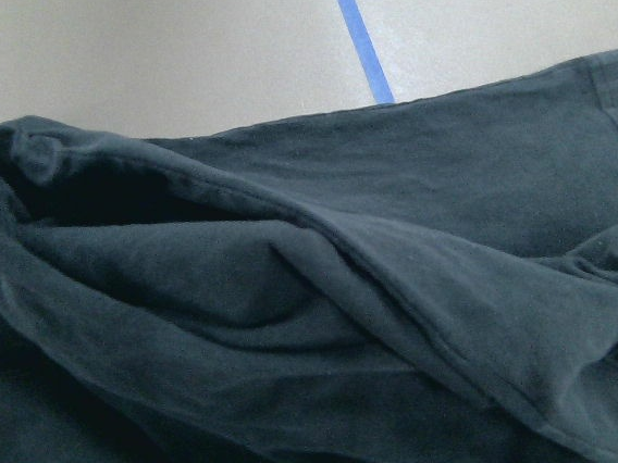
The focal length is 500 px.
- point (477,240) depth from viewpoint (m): 0.236
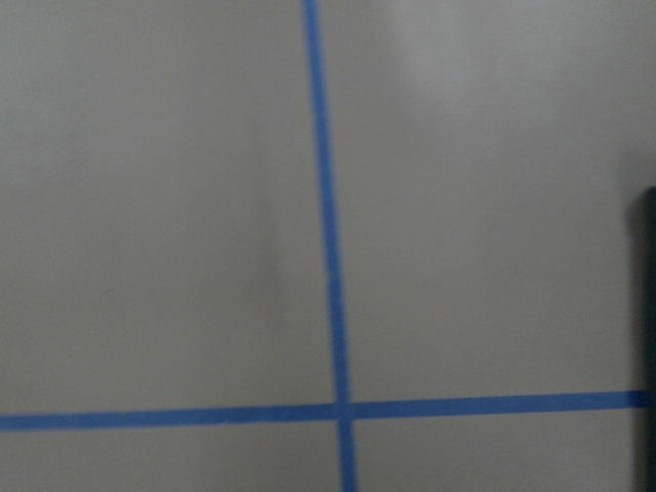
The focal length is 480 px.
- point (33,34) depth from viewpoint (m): 0.333
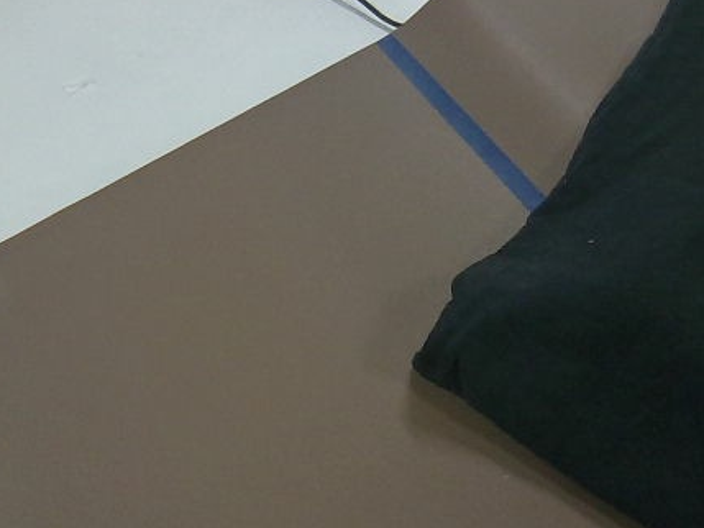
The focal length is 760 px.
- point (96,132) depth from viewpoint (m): 0.548
